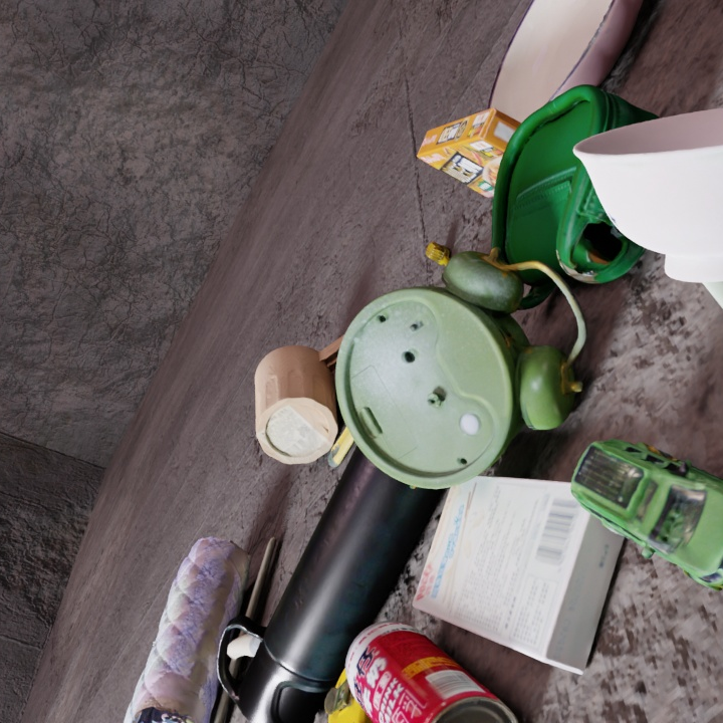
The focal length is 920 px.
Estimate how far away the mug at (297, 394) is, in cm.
93.4
